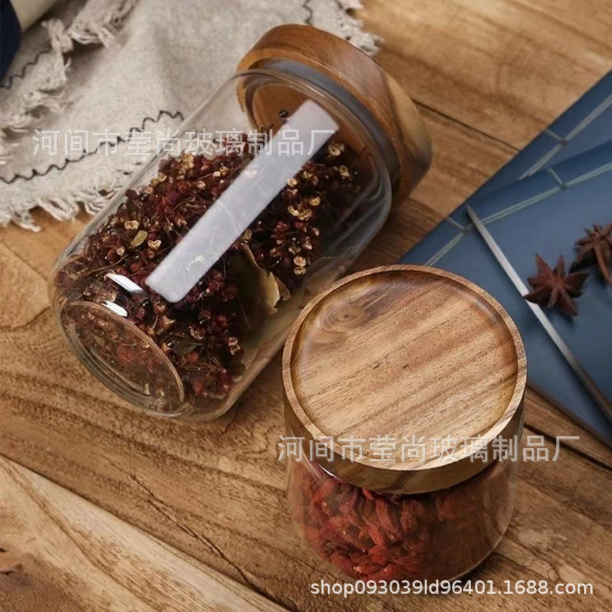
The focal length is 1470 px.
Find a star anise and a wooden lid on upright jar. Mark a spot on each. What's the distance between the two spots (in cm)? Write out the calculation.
Star anise: at (556, 287), depth ≈ 64.6 cm
Wooden lid on upright jar: at (405, 378), depth ≈ 56.1 cm
Difference in the image plane ≈ 8.1 cm
Depth difference = 64.6 - 56.1 = 8.5 cm
Straight-line distance = √(difference in the image plane² + depth difference²) = √(8.1² + 8.5²) = 11.7 cm
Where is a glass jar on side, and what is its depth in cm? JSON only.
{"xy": [231, 233], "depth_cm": 63.5}
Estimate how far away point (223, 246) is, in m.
0.631
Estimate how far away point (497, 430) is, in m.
0.542
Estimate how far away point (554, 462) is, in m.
0.634
